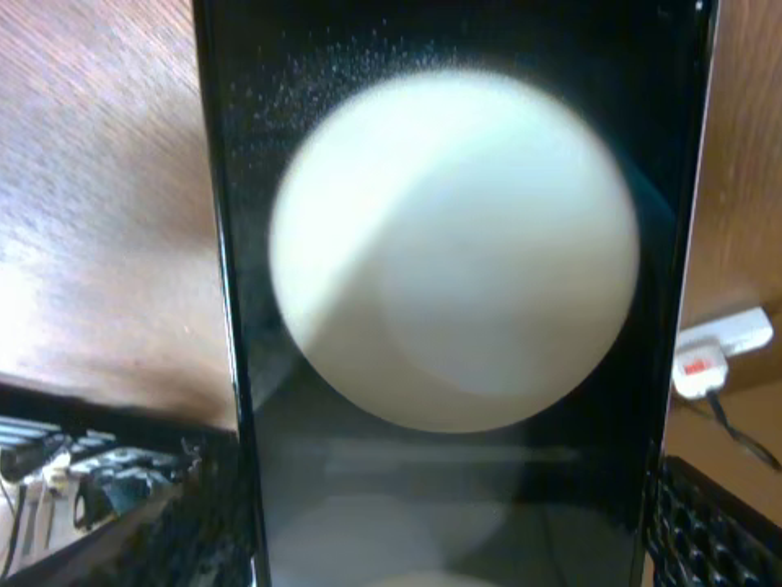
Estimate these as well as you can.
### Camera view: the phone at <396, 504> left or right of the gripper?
left

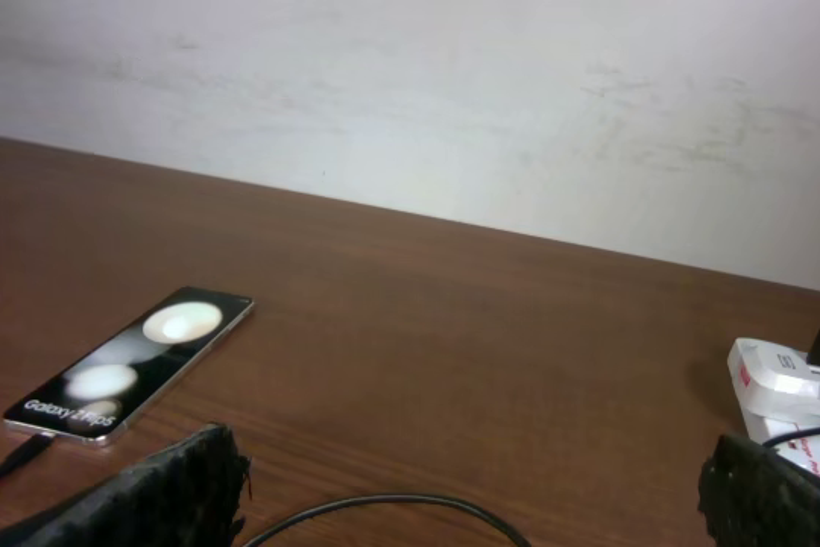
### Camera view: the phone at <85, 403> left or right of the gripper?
left

